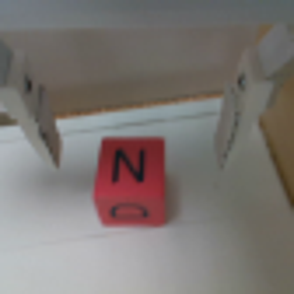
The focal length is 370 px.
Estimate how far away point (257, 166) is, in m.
0.238
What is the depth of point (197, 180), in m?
0.234
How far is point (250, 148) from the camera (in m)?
0.247
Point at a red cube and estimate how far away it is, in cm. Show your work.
Location: (127, 180)
Opposite edges: (129, 138), (129, 222)
Size in pixels = 222 - 138 = 84 px
Actual size: about 4.7 cm
Depth = focal length * actual size / size in pixels = 370 * 4.7 / 84 = 20.7 cm
